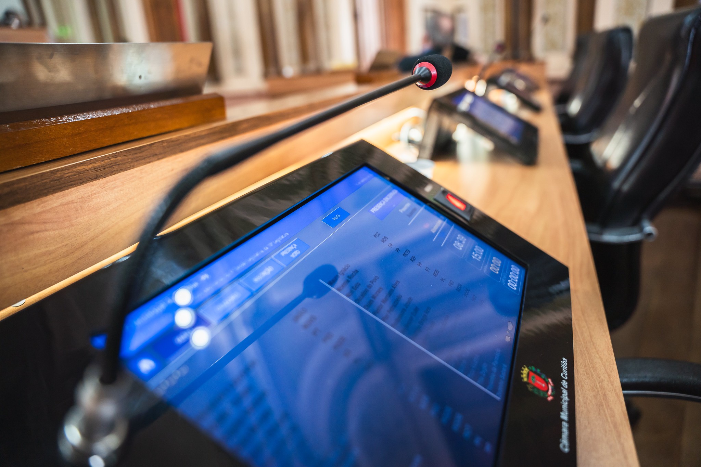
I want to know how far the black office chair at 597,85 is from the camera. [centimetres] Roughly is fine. 254 cm.
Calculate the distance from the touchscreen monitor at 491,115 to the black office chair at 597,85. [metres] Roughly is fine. 1.19 m.
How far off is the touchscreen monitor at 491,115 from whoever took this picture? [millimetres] 1665 mm.
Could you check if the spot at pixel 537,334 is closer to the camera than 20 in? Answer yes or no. No.
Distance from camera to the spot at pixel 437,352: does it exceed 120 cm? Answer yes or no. No.
